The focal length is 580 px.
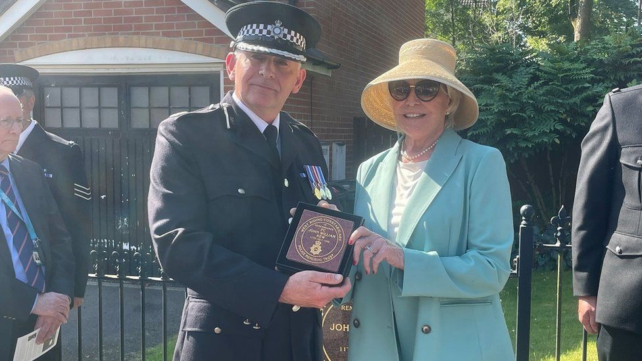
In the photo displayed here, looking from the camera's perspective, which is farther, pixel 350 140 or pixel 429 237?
pixel 350 140

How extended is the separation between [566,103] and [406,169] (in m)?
5.98

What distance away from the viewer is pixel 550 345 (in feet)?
16.9

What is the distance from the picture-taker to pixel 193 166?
2086 mm

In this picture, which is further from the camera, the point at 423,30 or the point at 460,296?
the point at 423,30

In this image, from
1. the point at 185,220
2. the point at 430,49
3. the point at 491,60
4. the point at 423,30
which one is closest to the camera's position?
the point at 185,220

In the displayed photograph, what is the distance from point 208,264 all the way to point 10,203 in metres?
1.36

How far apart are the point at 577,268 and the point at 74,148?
309 cm

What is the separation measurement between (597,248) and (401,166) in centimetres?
104

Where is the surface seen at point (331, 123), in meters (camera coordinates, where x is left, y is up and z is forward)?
(-0.17, 0.87, 8.87)

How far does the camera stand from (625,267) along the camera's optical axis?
2.54 meters

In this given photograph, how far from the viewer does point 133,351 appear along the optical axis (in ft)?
16.6

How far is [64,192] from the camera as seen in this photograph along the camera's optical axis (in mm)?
3523

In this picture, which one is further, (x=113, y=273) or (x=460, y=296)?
(x=113, y=273)

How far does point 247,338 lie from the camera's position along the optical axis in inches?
84.6

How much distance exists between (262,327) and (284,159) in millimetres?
657

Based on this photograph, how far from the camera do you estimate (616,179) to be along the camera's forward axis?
2.68m

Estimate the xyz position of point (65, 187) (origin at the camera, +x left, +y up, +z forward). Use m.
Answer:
(1.57, -0.04, 3.55)

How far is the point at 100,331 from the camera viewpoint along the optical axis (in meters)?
3.97

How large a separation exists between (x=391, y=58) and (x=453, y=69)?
931 cm

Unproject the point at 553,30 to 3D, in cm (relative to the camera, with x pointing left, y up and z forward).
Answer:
(-902, 582, 2241)

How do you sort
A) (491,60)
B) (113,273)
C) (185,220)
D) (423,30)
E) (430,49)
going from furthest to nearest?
(423,30)
(491,60)
(113,273)
(430,49)
(185,220)

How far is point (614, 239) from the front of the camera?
262 centimetres
